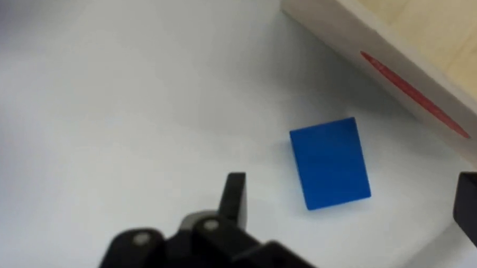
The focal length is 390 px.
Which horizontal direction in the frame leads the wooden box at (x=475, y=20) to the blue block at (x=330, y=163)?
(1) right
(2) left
(2) left
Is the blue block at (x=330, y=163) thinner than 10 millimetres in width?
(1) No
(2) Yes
(1) No
